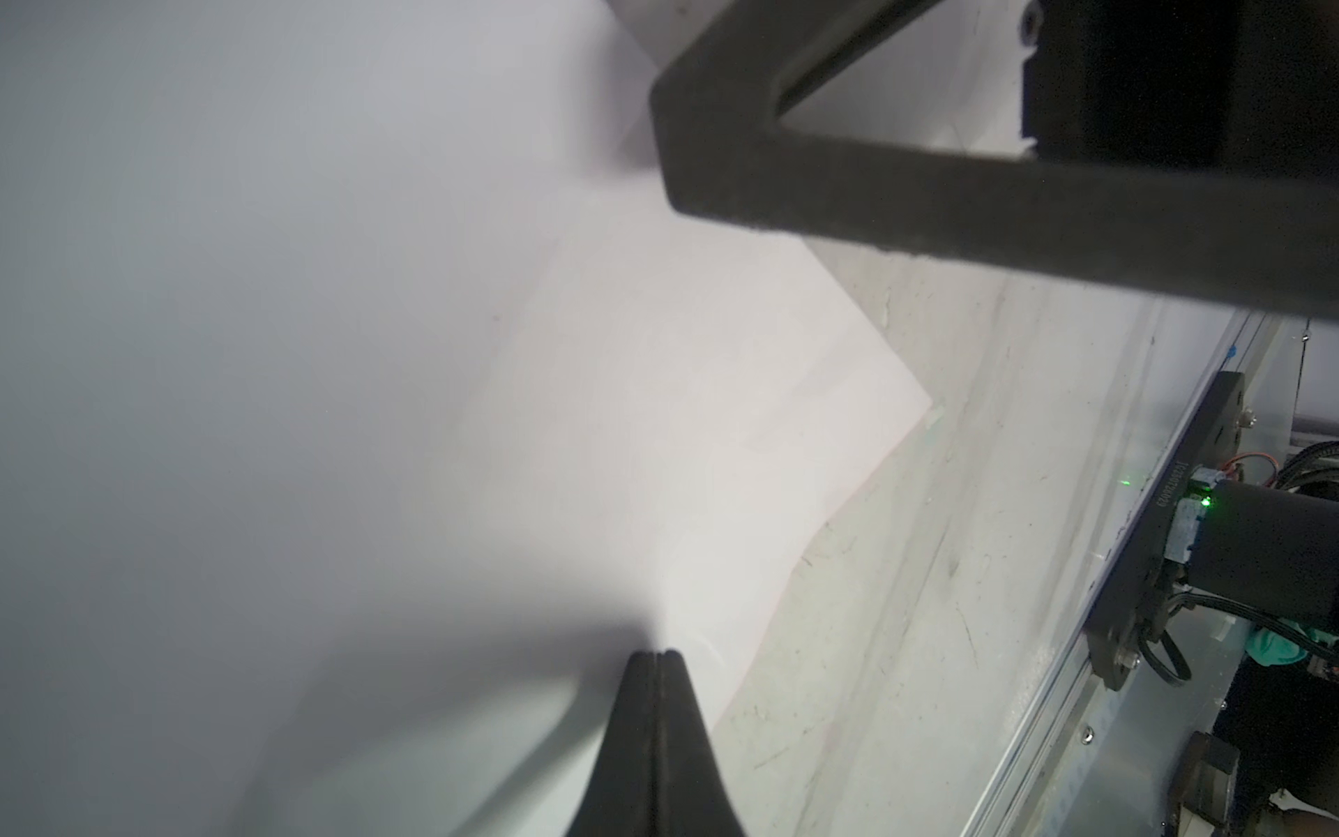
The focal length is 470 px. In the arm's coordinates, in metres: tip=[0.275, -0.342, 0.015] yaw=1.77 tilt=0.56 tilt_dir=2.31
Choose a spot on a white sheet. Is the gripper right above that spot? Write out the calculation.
White sheet: at (439, 425)
Going straight down, the gripper lands at: (653, 671)
Offset right in the picture ≈ -0.035 m
Offset up in the picture ≈ 0.053 m
Picture right, in the arm's axes = (cos(yaw), sin(yaw)) = (cos(1.77), sin(1.77)) = (-0.198, 0.980)
Picture up, in the arm's axes = (-sin(yaw), cos(yaw)) = (-0.980, -0.198)
Move = offset right * picture right + offset up * picture up = -0.035 * (-0.198, 0.980) + 0.053 * (-0.980, -0.198) = (-0.045, -0.045) m
New position = tip + move = (0.275, -0.342) + (-0.045, -0.045) = (0.230, -0.387) m
Length of the move = sqrt((-0.045)^2 + (-0.045)^2) = 0.064 m
Lined up (within 0.02 m)? 0.064 >= 0.02, so no
